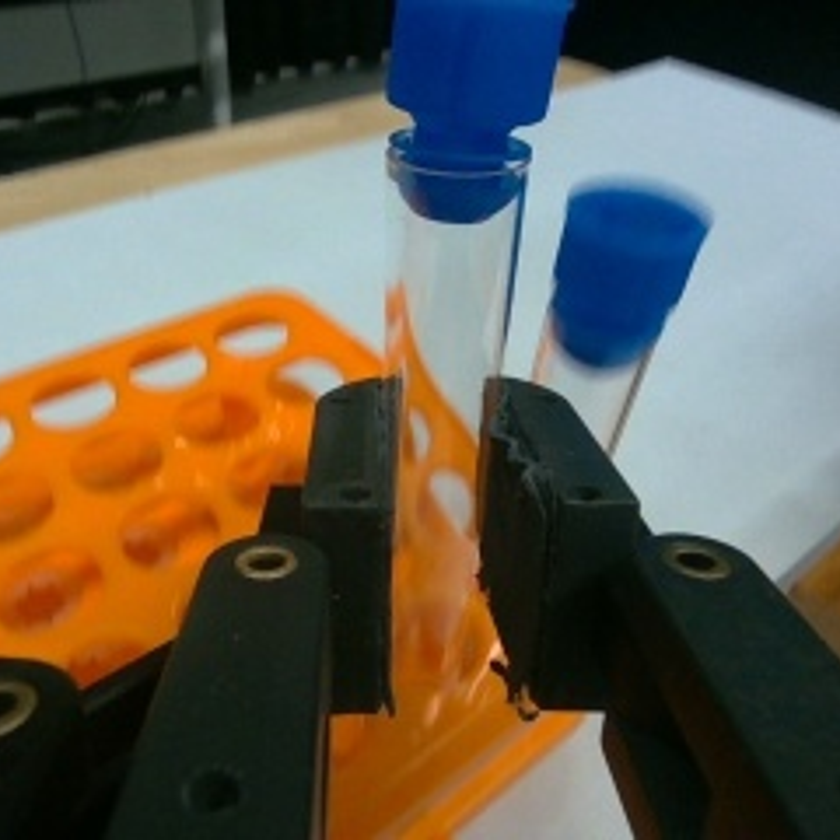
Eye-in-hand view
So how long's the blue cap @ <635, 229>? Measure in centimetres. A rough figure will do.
The length of the blue cap @ <635, 229> is about 2 cm.
